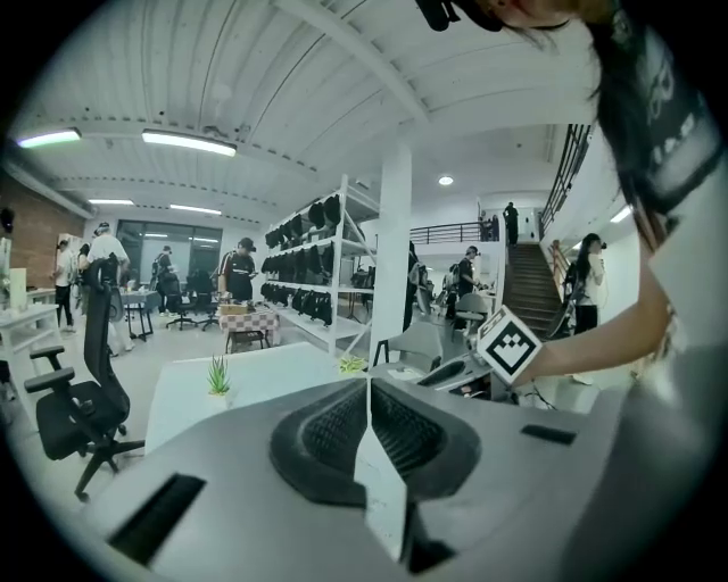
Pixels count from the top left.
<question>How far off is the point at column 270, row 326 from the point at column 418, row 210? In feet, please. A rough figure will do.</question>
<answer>25 ft</answer>
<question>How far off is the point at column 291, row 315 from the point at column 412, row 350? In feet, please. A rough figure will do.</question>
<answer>5 ft</answer>
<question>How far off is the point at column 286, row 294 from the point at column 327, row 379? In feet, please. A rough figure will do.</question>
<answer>6 ft</answer>
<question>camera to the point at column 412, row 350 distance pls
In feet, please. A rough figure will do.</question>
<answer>5 ft</answer>
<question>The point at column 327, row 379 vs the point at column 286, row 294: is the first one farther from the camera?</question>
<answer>No</answer>
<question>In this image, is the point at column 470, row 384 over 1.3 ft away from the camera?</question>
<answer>No</answer>
